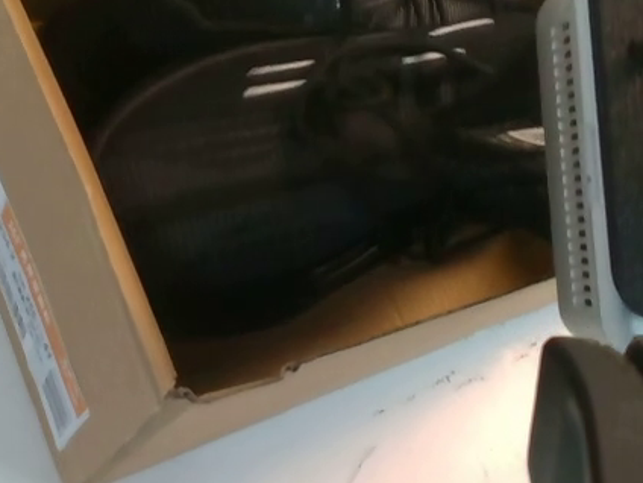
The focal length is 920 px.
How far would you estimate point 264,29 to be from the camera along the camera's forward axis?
14.28 inches

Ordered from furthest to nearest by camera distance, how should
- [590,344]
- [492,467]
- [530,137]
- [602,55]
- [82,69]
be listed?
[492,467]
[82,69]
[530,137]
[602,55]
[590,344]

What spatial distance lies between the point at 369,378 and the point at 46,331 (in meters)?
0.169

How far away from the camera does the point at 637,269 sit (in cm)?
19.9

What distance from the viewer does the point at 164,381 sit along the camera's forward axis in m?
0.211

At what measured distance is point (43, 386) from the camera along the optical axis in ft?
1.051

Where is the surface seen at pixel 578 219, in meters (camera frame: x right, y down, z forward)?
(0.057, -0.005, 0.211)

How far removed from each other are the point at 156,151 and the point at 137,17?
0.063 metres

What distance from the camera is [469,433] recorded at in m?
0.426

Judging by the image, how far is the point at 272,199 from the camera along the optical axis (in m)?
0.318

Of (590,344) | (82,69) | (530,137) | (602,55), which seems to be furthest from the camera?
(82,69)

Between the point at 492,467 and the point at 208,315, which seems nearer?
the point at 208,315

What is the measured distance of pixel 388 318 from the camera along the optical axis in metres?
0.419

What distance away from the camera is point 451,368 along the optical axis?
43.8 centimetres

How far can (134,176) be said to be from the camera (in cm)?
30.4

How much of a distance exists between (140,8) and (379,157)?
0.351 feet

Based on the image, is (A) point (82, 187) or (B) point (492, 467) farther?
(B) point (492, 467)

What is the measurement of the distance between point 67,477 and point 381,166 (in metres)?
0.158

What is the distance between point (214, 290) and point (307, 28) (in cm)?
11.8

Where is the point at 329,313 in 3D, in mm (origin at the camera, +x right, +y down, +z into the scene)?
(4, 32, 405)

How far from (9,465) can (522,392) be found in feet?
0.784

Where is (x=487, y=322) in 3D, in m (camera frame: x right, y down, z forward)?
(0.072, 0.035, 0.407)
